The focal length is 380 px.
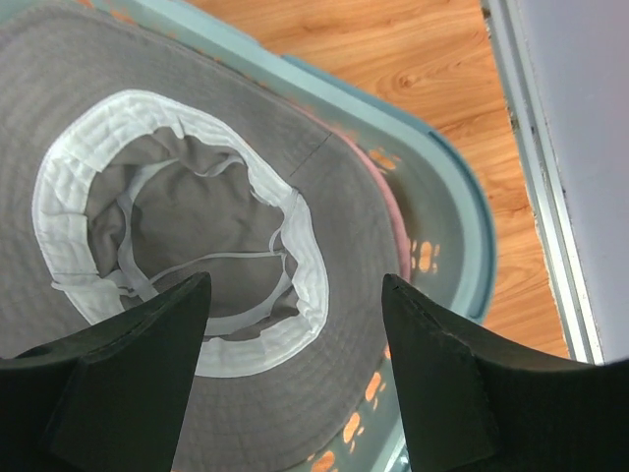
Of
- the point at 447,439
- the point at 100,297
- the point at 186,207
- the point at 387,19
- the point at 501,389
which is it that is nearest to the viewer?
the point at 501,389

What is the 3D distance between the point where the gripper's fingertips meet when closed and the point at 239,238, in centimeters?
15.0

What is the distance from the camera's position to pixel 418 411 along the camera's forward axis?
10.1 cm

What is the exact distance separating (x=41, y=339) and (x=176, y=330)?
15.1 centimetres

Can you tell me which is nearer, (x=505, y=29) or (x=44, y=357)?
(x=44, y=357)

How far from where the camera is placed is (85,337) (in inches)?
3.31

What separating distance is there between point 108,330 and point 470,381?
7.9 cm

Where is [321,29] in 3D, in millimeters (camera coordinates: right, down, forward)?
(9, -172, 322)

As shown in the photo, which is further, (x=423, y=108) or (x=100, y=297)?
(x=423, y=108)

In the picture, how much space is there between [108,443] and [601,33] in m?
0.401

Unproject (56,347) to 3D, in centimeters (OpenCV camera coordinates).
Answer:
(-5.3, 2.4, 7.9)

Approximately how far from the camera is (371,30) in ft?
1.067

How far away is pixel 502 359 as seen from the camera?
0.225 feet

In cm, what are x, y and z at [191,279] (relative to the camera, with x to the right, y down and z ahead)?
(-4.3, 1.6, 13.6)

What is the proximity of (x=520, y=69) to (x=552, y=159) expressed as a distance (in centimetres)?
8.9

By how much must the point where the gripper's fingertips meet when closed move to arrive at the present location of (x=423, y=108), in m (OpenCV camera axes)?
(0.103, -0.127, 0.180)

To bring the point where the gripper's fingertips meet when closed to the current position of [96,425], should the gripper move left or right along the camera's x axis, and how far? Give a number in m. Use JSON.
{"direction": "left", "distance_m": 0.034}

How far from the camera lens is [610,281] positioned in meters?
0.349

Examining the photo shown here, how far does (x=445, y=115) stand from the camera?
13.04 inches

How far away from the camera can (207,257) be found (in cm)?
28.8

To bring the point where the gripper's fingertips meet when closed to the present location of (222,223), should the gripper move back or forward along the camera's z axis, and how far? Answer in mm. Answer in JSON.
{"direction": "forward", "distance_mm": 140}

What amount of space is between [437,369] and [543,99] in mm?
360

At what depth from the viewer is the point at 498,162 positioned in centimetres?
33.5

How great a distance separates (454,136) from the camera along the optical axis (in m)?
0.332

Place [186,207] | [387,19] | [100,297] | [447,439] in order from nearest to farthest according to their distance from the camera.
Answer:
[447,439]
[100,297]
[186,207]
[387,19]

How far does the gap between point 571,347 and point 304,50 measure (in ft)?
1.189

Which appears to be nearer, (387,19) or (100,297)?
(100,297)
